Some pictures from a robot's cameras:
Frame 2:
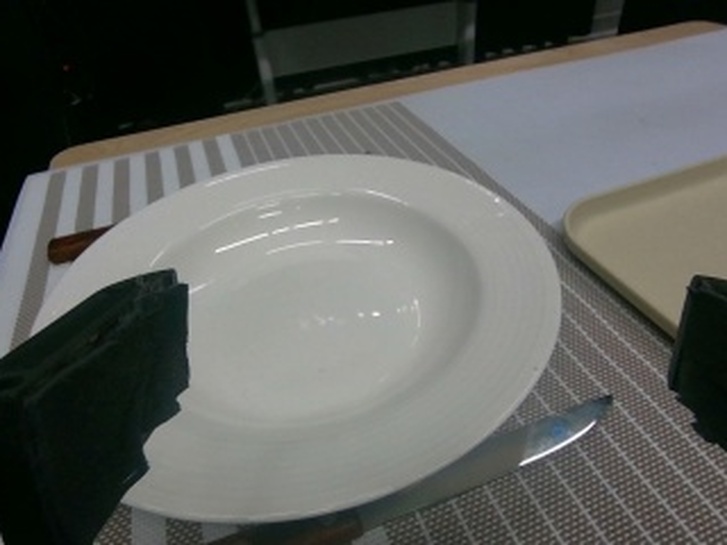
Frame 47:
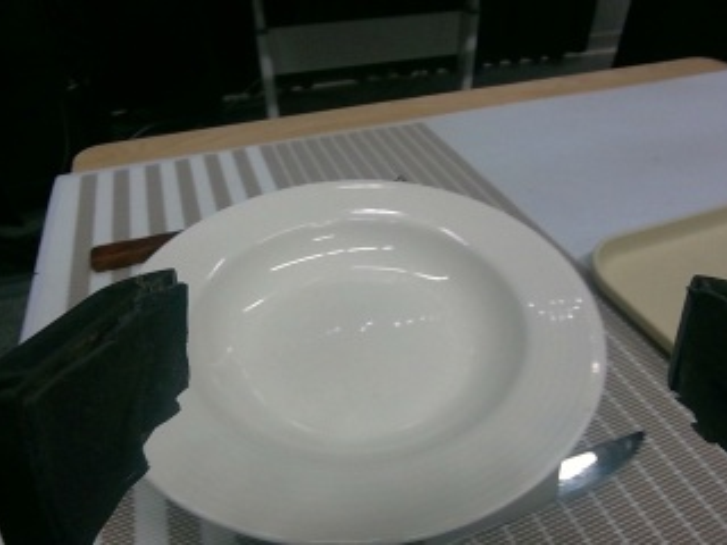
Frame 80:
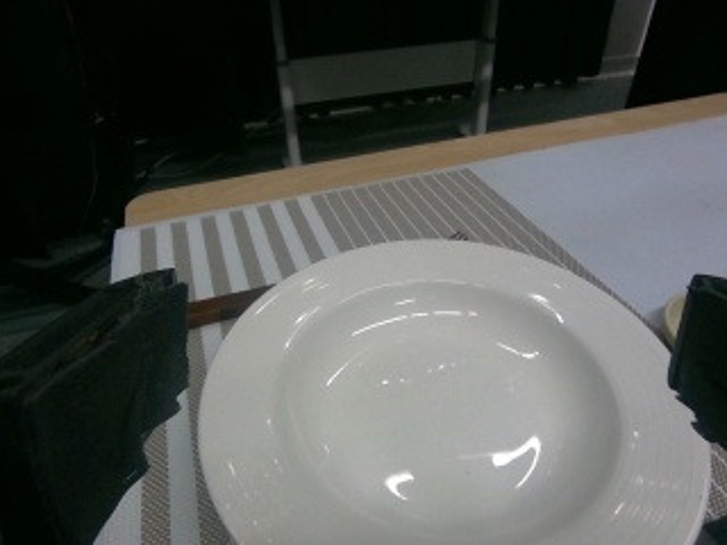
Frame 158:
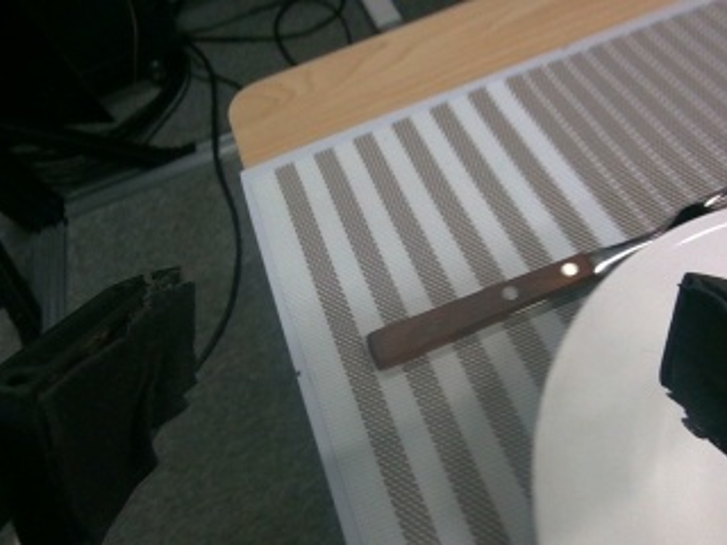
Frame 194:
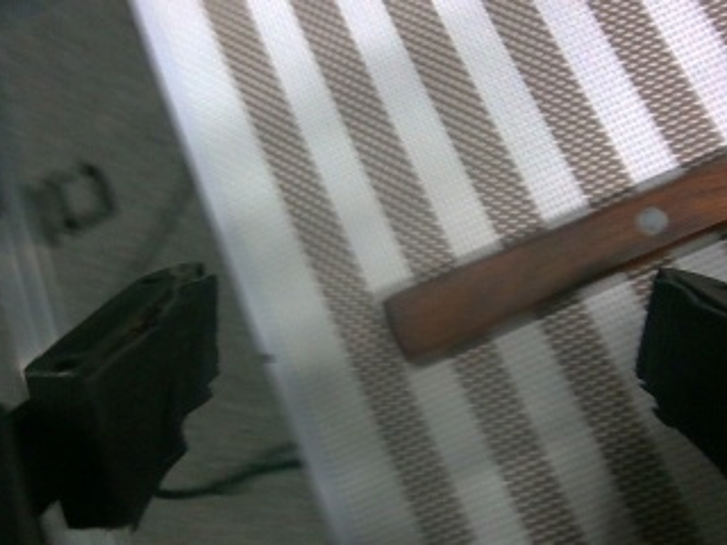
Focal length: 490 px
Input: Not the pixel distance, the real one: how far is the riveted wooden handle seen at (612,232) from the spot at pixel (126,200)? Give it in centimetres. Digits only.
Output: 88.2
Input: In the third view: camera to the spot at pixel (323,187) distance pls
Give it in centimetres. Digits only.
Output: 47.7
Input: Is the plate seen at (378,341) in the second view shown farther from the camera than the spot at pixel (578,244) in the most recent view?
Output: Yes
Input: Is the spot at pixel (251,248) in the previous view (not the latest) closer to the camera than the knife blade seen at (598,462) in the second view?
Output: No
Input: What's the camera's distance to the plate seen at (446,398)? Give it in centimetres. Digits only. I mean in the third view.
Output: 24.5
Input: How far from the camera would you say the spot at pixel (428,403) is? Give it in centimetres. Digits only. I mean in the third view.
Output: 24.3
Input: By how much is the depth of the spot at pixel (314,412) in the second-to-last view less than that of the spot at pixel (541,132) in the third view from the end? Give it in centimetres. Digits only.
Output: 35.9
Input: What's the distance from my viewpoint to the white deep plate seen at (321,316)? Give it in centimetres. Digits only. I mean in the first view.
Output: 23.0
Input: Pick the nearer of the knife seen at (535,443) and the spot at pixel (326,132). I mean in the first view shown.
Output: knife seen at (535,443)
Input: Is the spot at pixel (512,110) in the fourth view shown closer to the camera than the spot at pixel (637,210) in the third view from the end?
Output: Yes
